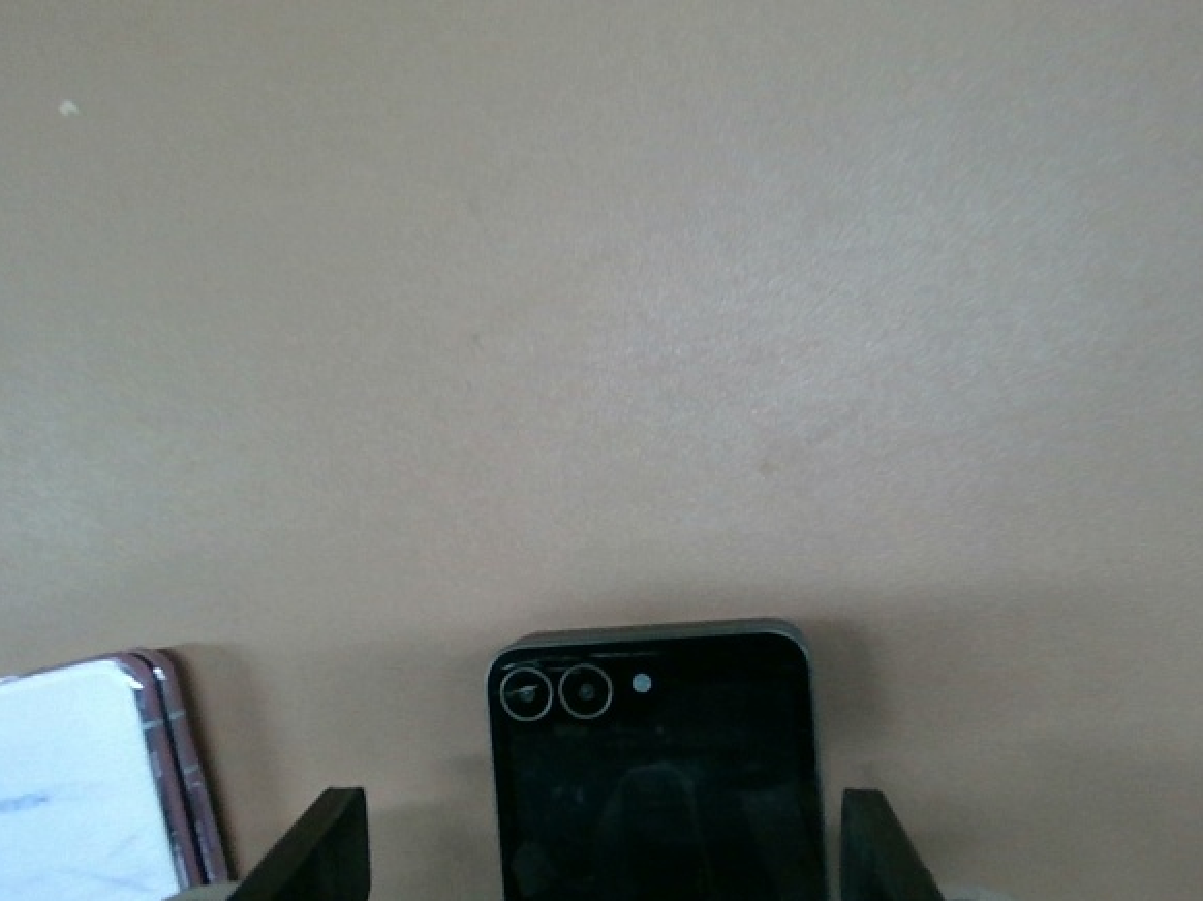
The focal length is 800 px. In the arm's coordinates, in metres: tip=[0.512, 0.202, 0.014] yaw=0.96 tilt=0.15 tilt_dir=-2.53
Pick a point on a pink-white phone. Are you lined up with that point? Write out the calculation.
Pink-white phone: pixel (81, 796)
Where the gripper would land: (612, 793)
Gap right in the image ≈ -0.126 m
Gap up in the image ≈ -0.004 m
Image right, in the arm's axes = (cos(yaw), sin(yaw)) = (cos(0.96), sin(0.96)) = (0.574, 0.819)
Image up, in the arm's axes = (-sin(yaw), cos(yaw)) = (-0.819, 0.574)
Move = gap right · image right + gap up · image up = -0.126 · (0.574, 0.819) + (-0.004) · (-0.819, 0.574) = (-0.069, -0.105) m
New position = tip + move = (0.512, 0.202) + (-0.069, -0.105) = (0.443, 0.097) m
Length of the move = √((-0.069)² + (-0.105)²) = 0.126 m
Lined up (within 0.02 m)? 0.126 ≥ 0.02, so no
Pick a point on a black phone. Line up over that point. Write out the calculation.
Black phone: pixel (654, 817)
Where the gripper would land: (612, 793)
Gap right in the image ≈ 0.009 m
Gap up in the image ≈ -0.005 m
Image right, in the arm's axes = (cos(yaw), sin(yaw)) = (cos(0.96), sin(0.96)) = (0.574, 0.819)
Image up, in the arm's axes = (-sin(yaw), cos(yaw)) = (-0.819, 0.574)
Move = gap right · image right + gap up · image up = 0.009 · (0.574, 0.819) + (-0.005) · (-0.819, 0.574) = (0.009, 0.005) m
New position = tip + move = (0.512, 0.202) + (0.009, 0.005) = (0.521, 0.207) m
Length of the move = √(0.009² + 0.005²) = 0.010 m
Already lined up (within 0.02 m)? 0.010 < 0.02, so yes
